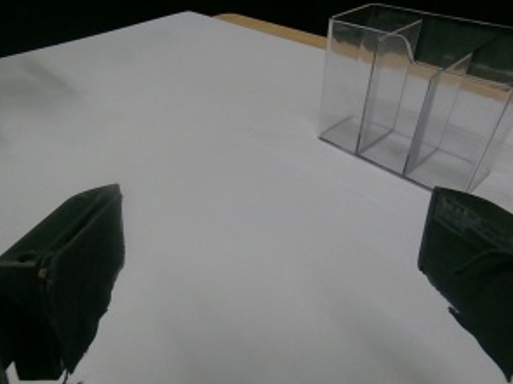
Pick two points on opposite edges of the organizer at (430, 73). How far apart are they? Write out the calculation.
Actual span ~ 12.1 cm
Opposite edges: (416, 180), (445, 16)
Span in pixels = sqrt((445 - 416)**2 + (180 - 16)**2) = 167 px
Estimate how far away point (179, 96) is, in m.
0.413
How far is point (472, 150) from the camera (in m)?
0.243
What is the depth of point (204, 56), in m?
0.507
